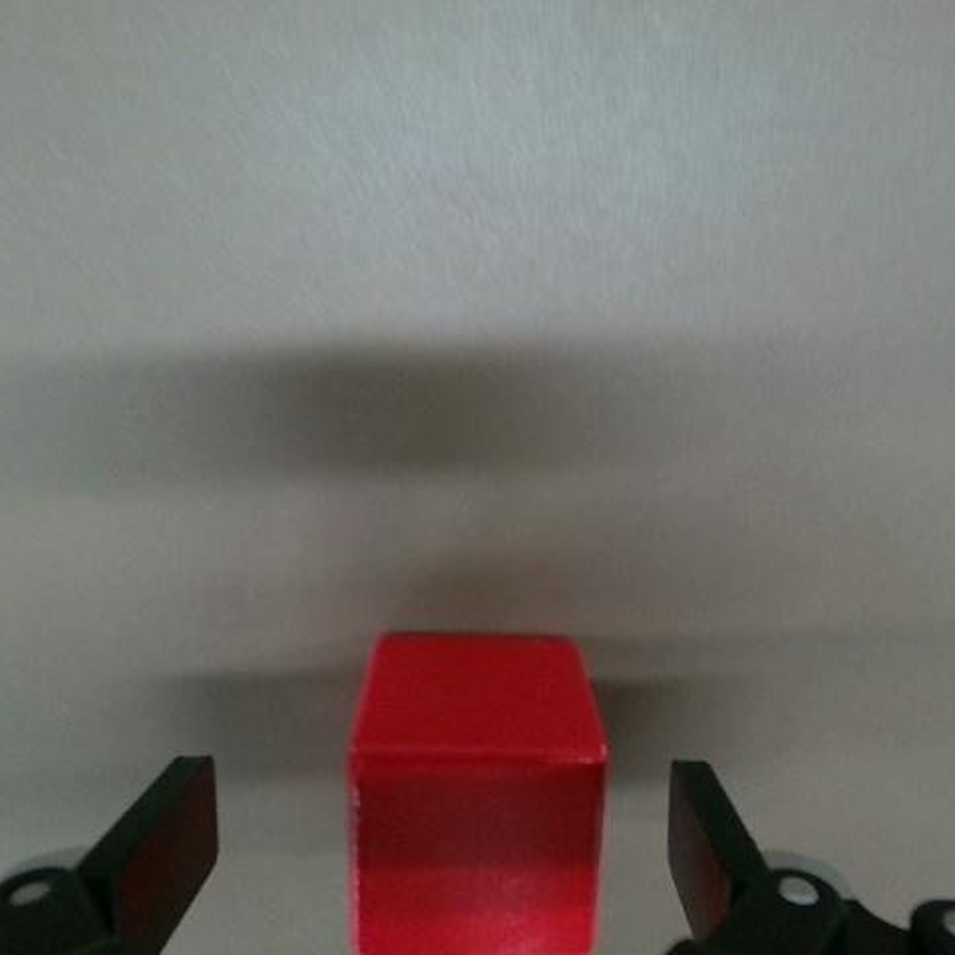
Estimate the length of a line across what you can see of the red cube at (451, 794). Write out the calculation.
Actual size ~ 4.5 cm
Opposite edges: (351, 794), (601, 794)
Apparent size = 601 - 351 = 250 px
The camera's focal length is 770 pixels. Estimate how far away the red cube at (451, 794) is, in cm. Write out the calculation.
Depth = focal length * actual size / apparent size = 770 * 4.5 / 250 = 13.9 cm
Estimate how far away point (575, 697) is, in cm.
15.7
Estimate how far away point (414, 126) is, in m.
0.153
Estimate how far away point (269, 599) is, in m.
0.179
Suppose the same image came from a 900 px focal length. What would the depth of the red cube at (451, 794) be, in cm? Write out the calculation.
Depth = focal length * actual size / apparent size = 900 * 4.5 / 250 = 16.2 cm
